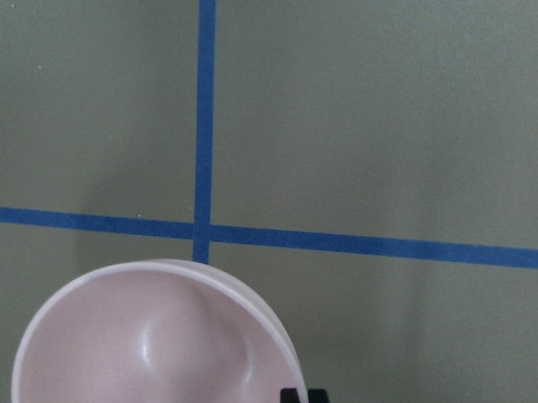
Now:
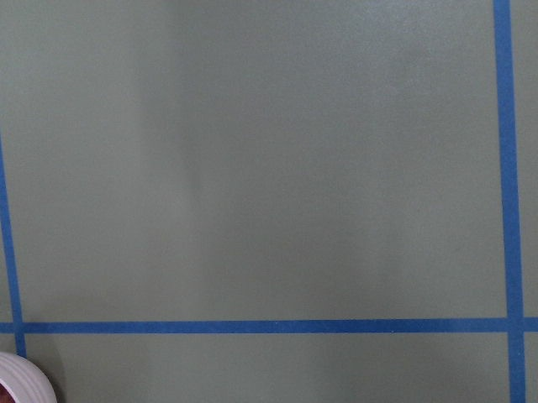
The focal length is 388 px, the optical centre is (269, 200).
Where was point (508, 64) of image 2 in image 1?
out of view
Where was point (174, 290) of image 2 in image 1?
[475, 199]
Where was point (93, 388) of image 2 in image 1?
[310, 332]
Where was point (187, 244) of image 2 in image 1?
[512, 130]
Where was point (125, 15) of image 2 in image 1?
out of view
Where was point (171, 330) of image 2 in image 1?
[460, 258]
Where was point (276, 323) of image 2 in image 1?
out of view
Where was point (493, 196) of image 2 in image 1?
out of view
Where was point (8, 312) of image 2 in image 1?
[187, 208]
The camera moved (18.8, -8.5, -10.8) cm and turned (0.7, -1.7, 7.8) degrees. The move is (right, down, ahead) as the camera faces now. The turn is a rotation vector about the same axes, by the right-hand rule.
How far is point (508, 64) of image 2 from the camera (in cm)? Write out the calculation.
Same point in image 1: out of view, so can't triangulate
Estimated depth ≈ 25.3 cm
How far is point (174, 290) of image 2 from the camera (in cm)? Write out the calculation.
Same point in image 1: (475, 199)
Lens distortion: small
Without the rotation = (475, 199) rotated by (-0.7, 1.7, -7.8) degrees = (488, 175)
Disparity in x = 488 - 174 = 314 px
Pixels from centre = 488 - 269 = 219 px
Depth = (focal length × move right - pixels from centre × move ahead) / disparity = (388 × 18.8 - 219 × (-10.8)) / 314 = (7294.4 - (-2365.2)) / 314 = 9659.6 / 314 = 30.8 cm
